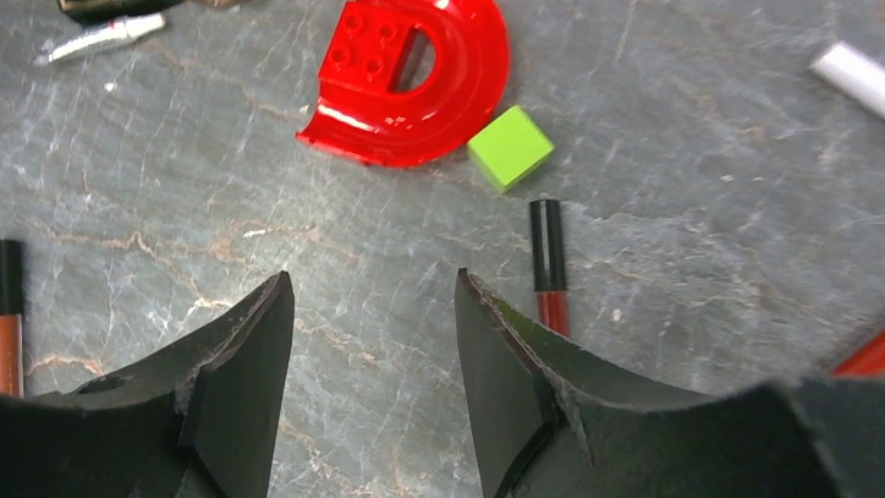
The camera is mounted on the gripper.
Sideways distance, fingertips to the pink-white tube at (844, 65)?
18.9 cm right.

Sideways distance, fingertips to the green cube at (509, 149)?
5.4 cm right.

How far ahead, along the approach direction, is the green cube at (509, 149) from the gripper fingers?
7.7 cm.

How far forward along the gripper's axis does the pink-white tube at (844, 65) sit relative to the gripper's fingertips?
10.2 cm.

